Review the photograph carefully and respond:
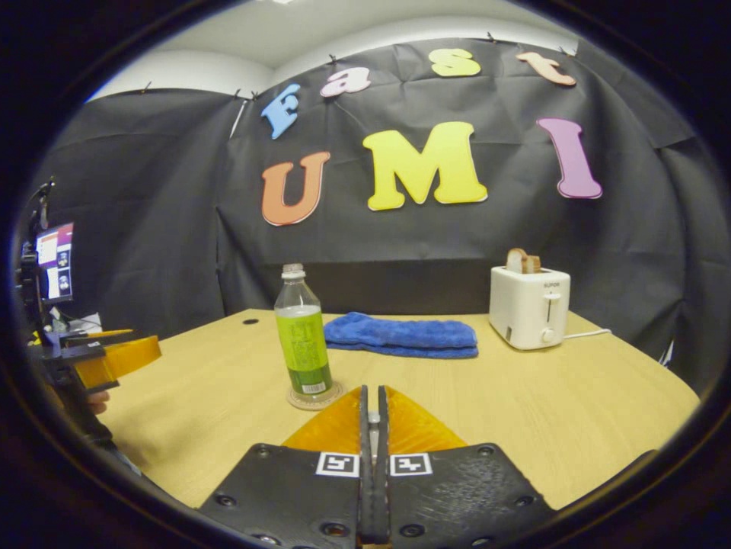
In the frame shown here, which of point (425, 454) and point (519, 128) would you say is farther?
point (519, 128)

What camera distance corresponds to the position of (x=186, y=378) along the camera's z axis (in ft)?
1.07

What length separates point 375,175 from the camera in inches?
28.84

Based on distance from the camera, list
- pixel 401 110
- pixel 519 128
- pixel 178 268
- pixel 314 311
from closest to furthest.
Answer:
1. pixel 314 311
2. pixel 519 128
3. pixel 401 110
4. pixel 178 268

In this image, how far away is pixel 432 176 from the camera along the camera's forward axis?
657 mm

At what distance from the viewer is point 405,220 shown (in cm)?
69.8

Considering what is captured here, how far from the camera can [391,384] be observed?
340mm

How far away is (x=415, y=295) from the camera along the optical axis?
704 millimetres

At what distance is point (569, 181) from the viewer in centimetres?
44.3

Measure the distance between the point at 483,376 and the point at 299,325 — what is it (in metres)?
0.29

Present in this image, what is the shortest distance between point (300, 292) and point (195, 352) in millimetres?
418

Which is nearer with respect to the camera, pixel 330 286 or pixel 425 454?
pixel 425 454

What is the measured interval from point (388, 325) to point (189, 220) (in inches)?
39.44

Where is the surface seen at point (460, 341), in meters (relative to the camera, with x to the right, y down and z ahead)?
(0.175, 0.140, 0.412)

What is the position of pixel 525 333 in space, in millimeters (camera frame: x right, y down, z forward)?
(298, 124, 370)

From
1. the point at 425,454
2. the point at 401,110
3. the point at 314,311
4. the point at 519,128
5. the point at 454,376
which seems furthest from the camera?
the point at 401,110

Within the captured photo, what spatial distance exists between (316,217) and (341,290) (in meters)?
0.30

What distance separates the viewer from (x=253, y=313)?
0.87m

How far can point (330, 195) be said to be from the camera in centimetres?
79.8

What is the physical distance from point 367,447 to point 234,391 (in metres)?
0.35

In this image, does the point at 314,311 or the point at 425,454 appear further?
the point at 314,311

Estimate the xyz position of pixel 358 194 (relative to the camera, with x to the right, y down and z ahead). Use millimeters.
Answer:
(-25, -295, 758)

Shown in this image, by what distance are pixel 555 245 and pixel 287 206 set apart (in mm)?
917
